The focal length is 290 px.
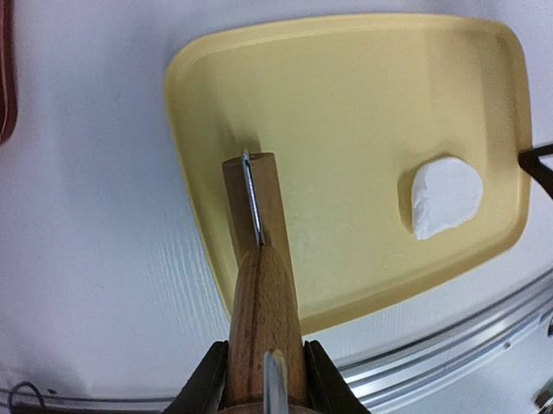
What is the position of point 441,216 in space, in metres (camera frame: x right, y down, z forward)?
(0.134, 0.012, 0.203)

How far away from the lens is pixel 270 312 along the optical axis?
9.3cm

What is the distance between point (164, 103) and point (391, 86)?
0.507 ft

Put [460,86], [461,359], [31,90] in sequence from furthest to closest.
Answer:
[461,359]
[460,86]
[31,90]

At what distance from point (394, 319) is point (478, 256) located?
109 millimetres

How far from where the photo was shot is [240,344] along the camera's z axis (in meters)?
0.08

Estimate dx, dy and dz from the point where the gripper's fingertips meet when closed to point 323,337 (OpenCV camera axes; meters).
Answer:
(0.046, 0.064, 0.135)

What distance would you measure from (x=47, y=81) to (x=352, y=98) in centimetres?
21.4

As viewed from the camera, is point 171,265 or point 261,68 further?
point 171,265

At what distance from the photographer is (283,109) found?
179 millimetres

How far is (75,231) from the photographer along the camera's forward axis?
18.0 cm

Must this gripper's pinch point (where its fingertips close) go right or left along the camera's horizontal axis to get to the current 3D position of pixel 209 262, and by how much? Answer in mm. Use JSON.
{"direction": "left", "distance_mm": 41}

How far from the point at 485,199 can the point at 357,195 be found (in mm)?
143

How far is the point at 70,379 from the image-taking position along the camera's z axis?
203mm

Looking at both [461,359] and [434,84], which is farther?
[461,359]

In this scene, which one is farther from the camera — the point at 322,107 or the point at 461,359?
the point at 461,359

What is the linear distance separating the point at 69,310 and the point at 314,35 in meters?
0.28

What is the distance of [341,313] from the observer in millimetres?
223

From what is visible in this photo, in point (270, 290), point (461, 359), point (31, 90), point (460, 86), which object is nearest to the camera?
point (270, 290)

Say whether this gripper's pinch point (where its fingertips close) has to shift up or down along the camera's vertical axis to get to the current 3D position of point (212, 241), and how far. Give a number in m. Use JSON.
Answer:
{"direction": "up", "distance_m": 0.025}

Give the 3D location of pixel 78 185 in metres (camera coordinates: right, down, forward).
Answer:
(-0.132, -0.011, 0.174)

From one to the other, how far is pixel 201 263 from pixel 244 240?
0.06 meters

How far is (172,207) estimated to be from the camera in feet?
0.62

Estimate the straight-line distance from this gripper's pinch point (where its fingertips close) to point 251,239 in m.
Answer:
0.07

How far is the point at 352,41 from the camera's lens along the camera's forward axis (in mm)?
174

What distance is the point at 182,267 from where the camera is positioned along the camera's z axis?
197mm

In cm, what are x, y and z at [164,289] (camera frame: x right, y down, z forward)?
(-7.6, 6.4, 19.8)
